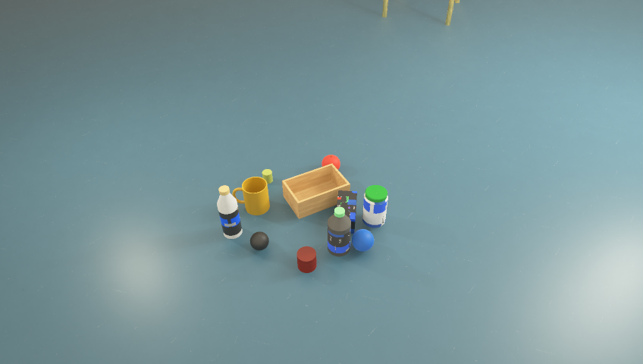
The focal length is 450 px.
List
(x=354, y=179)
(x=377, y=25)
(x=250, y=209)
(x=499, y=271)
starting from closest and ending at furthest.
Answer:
(x=499, y=271)
(x=250, y=209)
(x=354, y=179)
(x=377, y=25)

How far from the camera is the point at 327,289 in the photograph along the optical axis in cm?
125.6

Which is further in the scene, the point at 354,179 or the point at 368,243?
the point at 354,179

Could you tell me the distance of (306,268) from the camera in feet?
4.219

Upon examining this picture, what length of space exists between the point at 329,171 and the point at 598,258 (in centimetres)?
86.7

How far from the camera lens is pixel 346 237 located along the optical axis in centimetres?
129.9

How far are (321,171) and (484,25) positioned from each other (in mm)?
1675

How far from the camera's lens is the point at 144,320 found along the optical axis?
119.0cm

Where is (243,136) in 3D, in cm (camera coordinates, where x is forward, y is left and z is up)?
(181.3, 31.7, 18.5)

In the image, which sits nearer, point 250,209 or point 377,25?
point 250,209

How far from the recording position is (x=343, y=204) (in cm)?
141.7

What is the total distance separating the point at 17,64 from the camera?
2315mm

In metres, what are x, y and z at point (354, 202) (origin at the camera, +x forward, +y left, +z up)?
(1.424, -0.105, -0.064)

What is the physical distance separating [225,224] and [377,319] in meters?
0.526

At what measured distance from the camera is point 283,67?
2.249 m

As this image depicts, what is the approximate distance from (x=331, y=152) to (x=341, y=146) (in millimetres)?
51

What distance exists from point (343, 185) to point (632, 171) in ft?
3.483

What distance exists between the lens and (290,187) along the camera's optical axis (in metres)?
1.525

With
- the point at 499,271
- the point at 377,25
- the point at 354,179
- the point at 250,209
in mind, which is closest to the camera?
the point at 499,271

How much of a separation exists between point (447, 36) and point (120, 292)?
2.097m

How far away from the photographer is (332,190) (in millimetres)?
1457

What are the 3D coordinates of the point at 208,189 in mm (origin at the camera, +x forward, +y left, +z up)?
(1573, 394, -28)
